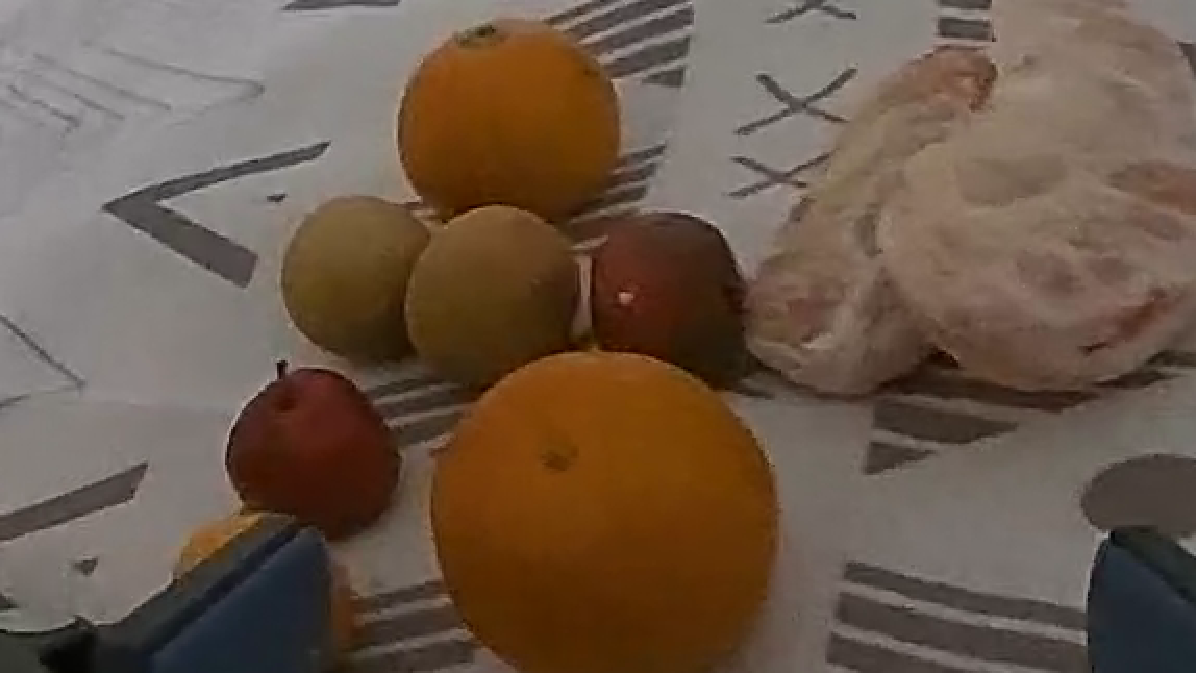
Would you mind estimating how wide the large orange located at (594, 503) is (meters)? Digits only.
0.041

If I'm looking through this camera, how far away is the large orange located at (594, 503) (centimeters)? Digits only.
17.1

